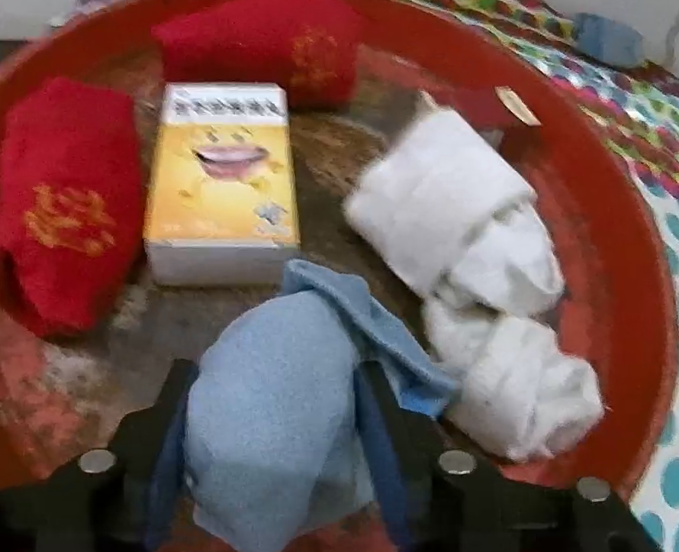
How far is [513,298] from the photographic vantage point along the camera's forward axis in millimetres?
148

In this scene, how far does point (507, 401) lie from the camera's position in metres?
0.13

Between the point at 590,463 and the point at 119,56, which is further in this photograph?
the point at 119,56

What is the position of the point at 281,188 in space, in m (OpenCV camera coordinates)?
(-0.020, -0.031, 0.163)

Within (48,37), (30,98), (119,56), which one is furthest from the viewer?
(119,56)

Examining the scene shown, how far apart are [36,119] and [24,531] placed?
142 millimetres

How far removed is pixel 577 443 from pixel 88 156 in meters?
0.21

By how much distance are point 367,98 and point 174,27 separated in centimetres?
11.4

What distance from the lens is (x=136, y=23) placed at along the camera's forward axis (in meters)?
0.21

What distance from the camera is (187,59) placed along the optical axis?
0.593 ft

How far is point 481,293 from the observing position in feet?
0.49

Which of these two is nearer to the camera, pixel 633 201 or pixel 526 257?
pixel 526 257

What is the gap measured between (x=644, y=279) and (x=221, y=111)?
0.20 m

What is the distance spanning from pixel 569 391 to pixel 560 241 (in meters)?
0.11

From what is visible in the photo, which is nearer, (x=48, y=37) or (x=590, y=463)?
(x=590, y=463)

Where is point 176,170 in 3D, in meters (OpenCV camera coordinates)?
(-0.058, -0.038, 0.159)

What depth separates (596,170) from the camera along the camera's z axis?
21.9cm

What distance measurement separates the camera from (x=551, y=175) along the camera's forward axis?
24.5cm

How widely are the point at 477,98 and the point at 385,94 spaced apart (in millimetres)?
57

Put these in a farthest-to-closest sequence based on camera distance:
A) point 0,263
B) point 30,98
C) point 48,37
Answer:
point 48,37
point 30,98
point 0,263

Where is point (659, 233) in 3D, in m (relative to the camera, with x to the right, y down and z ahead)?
(0.157, -0.017, 0.188)

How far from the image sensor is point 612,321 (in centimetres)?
19.5

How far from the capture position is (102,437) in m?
0.13
